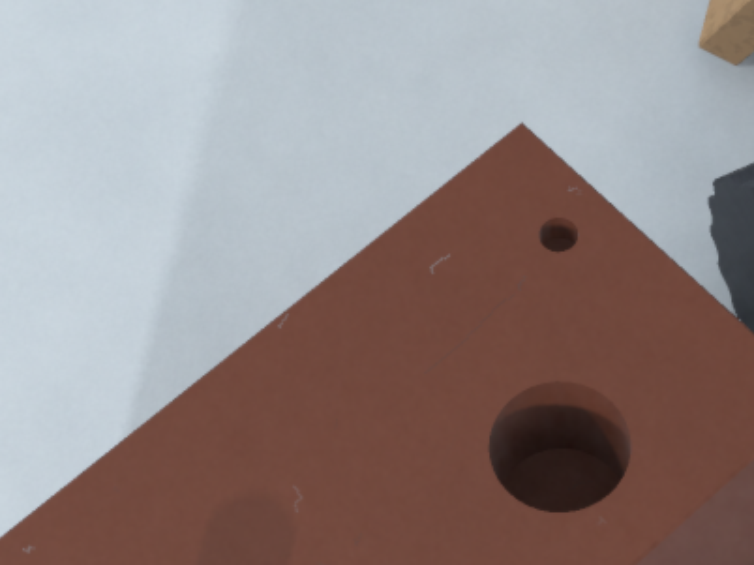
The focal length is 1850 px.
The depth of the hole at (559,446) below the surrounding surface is 2.4 centimetres.
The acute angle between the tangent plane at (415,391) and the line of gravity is 90 degrees.
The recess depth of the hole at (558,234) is 0.6 centimetres.
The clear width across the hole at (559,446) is 2.0 centimetres.
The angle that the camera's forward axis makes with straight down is 29 degrees.
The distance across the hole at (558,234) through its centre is 0.6 centimetres.
